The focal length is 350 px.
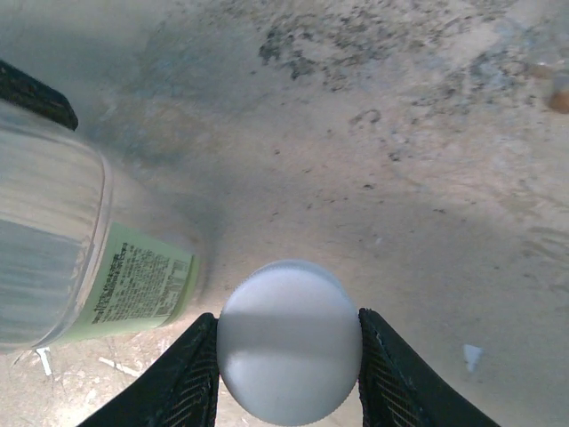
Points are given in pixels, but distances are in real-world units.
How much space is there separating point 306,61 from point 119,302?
0.197 metres

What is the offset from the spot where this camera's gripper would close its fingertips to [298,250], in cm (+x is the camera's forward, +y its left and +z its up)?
(11.1, -0.7, 1.0)

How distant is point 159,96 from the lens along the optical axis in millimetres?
246

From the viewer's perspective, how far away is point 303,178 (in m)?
0.219

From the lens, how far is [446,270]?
0.196m

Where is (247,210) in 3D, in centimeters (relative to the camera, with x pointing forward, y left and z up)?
(21.6, 2.3, 0.1)

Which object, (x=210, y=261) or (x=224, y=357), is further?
(x=210, y=261)

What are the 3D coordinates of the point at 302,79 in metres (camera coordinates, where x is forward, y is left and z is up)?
(0.240, -0.013, 0.091)

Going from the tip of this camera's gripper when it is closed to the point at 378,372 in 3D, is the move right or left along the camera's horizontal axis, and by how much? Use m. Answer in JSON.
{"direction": "right", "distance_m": 0.018}

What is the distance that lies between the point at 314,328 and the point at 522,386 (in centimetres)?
15.3

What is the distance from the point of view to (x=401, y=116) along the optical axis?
226 millimetres

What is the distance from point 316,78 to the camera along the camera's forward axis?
9.44 inches

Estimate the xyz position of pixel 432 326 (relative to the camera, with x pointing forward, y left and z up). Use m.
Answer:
(0.188, -0.080, -0.063)

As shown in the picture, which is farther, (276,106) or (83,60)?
(83,60)

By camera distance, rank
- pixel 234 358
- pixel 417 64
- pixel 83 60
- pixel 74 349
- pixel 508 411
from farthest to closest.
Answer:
pixel 83 60 → pixel 417 64 → pixel 74 349 → pixel 508 411 → pixel 234 358

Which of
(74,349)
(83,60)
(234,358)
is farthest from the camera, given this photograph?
(83,60)

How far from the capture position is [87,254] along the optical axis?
0.111m

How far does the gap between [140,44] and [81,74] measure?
1.96 inches

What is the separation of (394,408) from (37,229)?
0.342 feet

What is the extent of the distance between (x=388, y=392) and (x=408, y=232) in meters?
0.148

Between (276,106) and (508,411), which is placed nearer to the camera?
(508,411)

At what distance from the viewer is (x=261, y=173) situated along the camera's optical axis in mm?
222

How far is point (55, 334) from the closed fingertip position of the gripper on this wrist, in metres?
0.076

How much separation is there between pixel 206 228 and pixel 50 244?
114 millimetres

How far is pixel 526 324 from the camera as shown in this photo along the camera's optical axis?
0.184m

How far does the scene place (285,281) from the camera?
0.094 m

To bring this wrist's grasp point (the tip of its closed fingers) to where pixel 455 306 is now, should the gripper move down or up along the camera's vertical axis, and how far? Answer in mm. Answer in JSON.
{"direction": "down", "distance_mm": 19}
